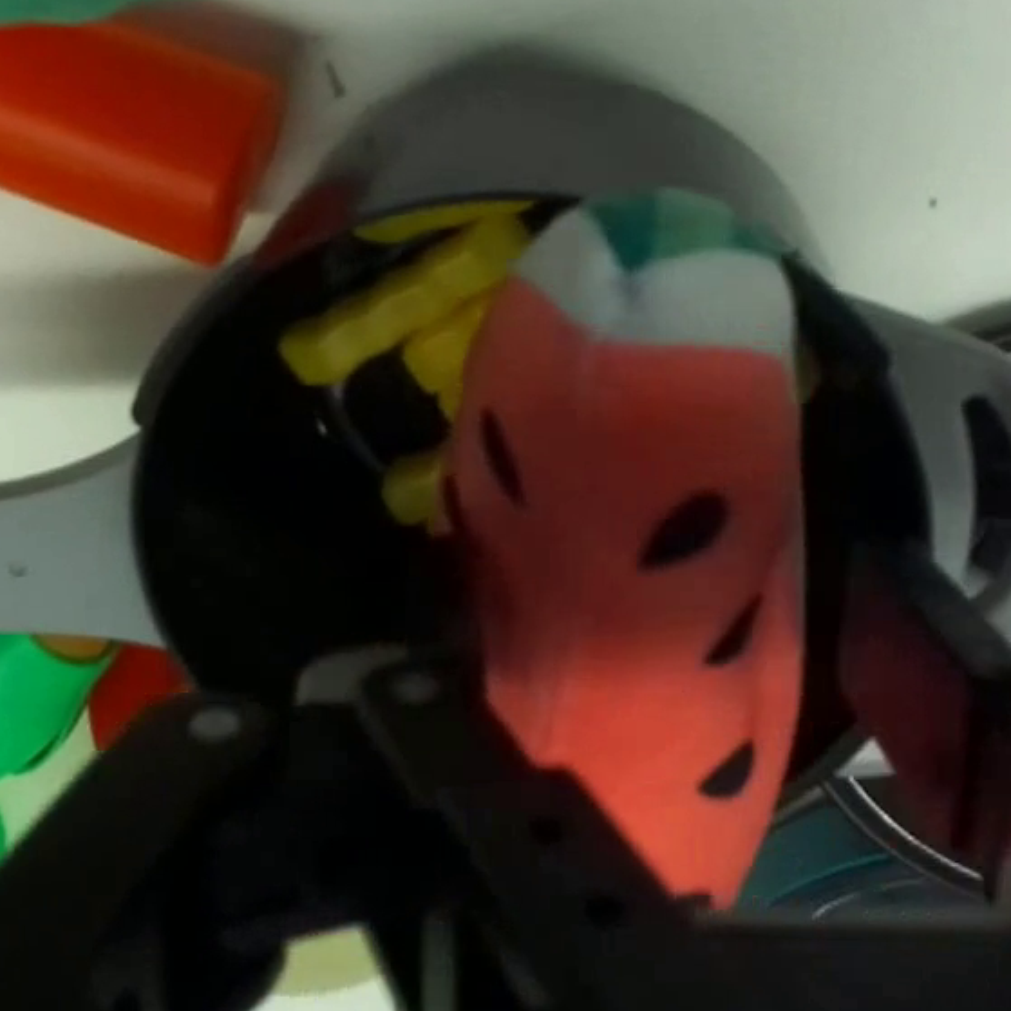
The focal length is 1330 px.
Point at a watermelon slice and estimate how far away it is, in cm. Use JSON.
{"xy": [632, 512], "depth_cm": 15.0}
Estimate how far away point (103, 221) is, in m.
0.23
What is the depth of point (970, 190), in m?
0.24
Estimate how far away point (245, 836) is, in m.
0.11
